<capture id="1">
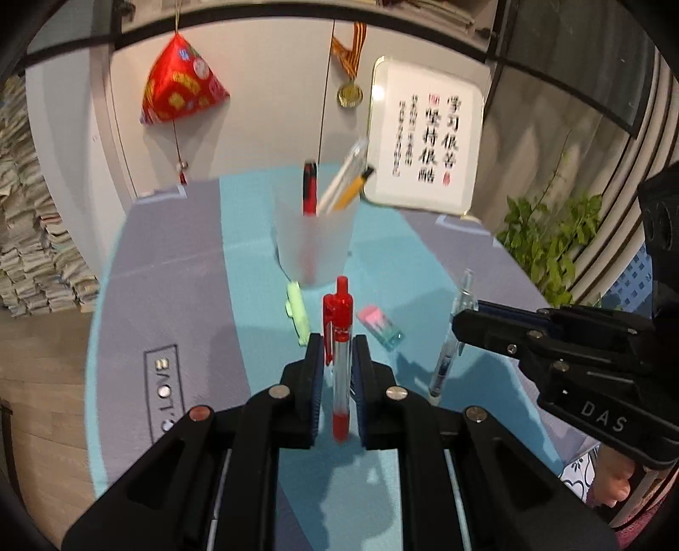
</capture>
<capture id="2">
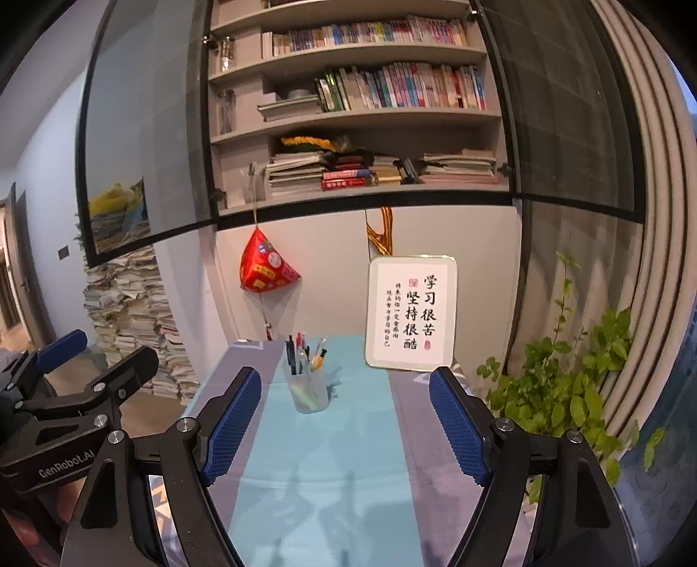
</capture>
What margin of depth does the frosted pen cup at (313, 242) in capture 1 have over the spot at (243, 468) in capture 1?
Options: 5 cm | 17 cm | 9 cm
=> 17 cm
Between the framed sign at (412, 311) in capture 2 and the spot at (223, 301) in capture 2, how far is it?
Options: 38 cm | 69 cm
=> 69 cm
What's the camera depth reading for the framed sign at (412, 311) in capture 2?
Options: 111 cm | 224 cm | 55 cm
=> 55 cm
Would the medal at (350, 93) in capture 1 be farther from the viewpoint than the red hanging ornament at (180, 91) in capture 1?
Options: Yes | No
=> Yes
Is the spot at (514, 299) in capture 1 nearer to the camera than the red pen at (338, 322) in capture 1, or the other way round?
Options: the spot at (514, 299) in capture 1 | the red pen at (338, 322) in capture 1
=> the red pen at (338, 322) in capture 1
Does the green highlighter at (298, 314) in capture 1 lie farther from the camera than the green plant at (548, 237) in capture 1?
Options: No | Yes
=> No
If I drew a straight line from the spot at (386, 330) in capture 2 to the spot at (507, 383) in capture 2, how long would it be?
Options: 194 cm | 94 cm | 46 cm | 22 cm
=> 46 cm
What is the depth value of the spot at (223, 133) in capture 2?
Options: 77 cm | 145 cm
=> 77 cm
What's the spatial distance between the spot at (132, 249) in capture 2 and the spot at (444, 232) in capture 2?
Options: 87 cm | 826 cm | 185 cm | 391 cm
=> 87 cm
